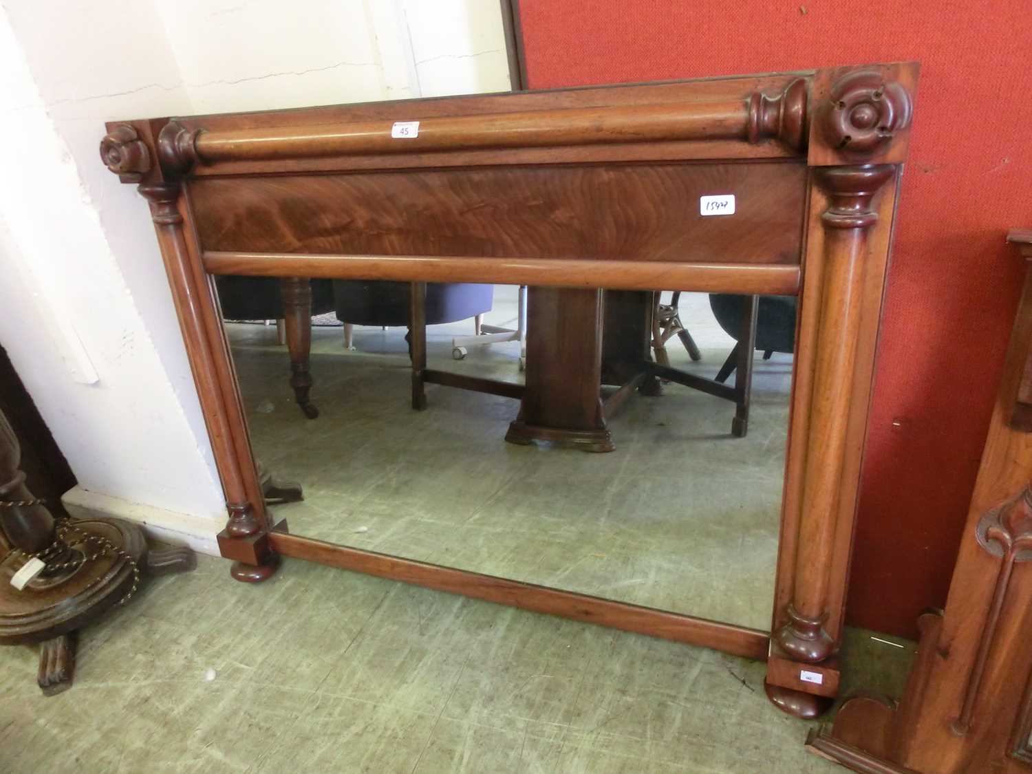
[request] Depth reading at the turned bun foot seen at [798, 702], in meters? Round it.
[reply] about 1.2 m
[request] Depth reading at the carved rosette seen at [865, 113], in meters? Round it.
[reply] about 0.9 m
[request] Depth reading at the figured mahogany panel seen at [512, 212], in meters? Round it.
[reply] about 1.1 m
